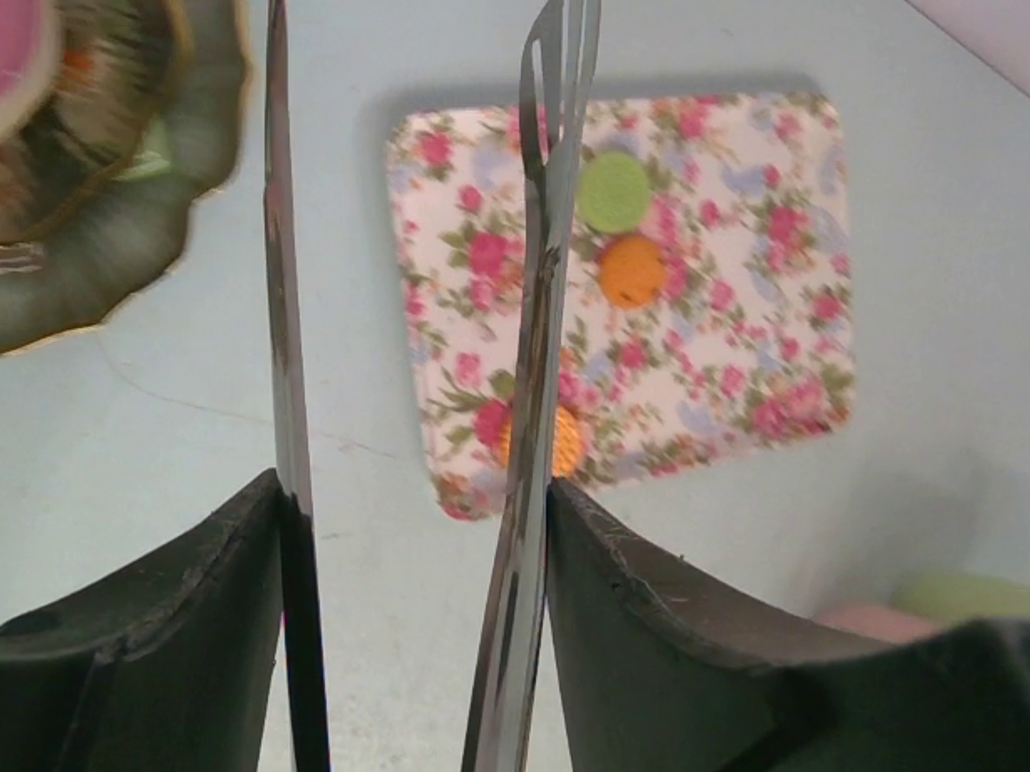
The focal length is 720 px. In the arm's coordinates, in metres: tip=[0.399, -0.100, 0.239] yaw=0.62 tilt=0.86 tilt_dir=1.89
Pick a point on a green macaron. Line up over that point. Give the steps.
Green macaron: at (615, 188)
Spot straight below the gripper: (274, 407)
Offset right in the image ≈ 0.189 m
Offset up in the image ≈ 0.120 m
Image right, in the arm's axes = (cos(yaw), sin(yaw)) = (cos(0.62), sin(0.62)) = (0.814, 0.581)
Image up, in the arm's axes = (-sin(yaw), cos(yaw)) = (-0.581, 0.814)
Move = offset right × image right + offset up × image up = 0.189 × (0.814, 0.581) + 0.120 × (-0.581, 0.814) = (0.084, 0.207) m
Goal = tip + move = (0.399, -0.100) + (0.084, 0.207) = (0.483, 0.107) m
Distance to move = √(0.084² + 0.207²) = 0.223 m
Lined up to begin with (within 0.02 m)? 0.223 ≥ 0.02, so no
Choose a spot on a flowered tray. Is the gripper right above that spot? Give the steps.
Flowered tray: at (709, 359)
Spot straight below the gripper: (274, 407)
Offset right in the image ≈ 0.264 m
Offset up in the image ≈ 0.023 m
Image right, in the arm's axes = (cos(yaw), sin(yaw)) = (cos(0.62), sin(0.62)) = (0.814, 0.581)
Image up, in the arm's axes = (-sin(yaw), cos(yaw)) = (-0.581, 0.814)
Move = offset right × image right + offset up × image up = 0.264 × (0.814, 0.581) + 0.023 × (-0.581, 0.814) = (0.202, 0.172) m
Goal = tip + move = (0.399, -0.100) + (0.202, 0.172) = (0.601, 0.072) m
Distance to move = √(0.202² + 0.172²) = 0.265 m
Lined up (within 0.02 m)? 0.265 ≥ 0.02, so no
